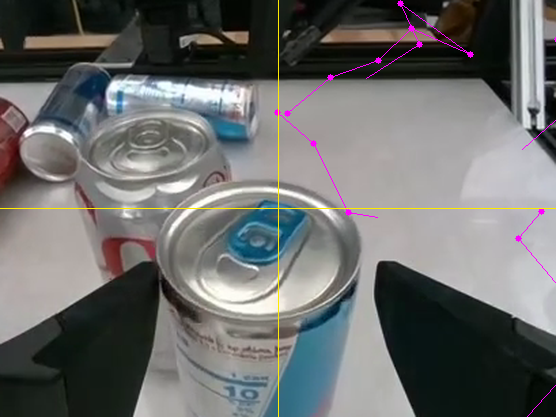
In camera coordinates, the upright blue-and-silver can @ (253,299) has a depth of 10 centimetres.
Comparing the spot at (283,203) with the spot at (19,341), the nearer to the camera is the spot at (19,341).
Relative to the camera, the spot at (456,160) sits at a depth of 39 centimetres.
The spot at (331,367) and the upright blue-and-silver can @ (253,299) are 4 centimetres apart.
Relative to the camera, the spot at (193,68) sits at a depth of 50 centimetres.
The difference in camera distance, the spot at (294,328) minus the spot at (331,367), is -2 centimetres.
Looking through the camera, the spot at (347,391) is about 23 centimetres away.
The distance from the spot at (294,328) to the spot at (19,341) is 5 centimetres.
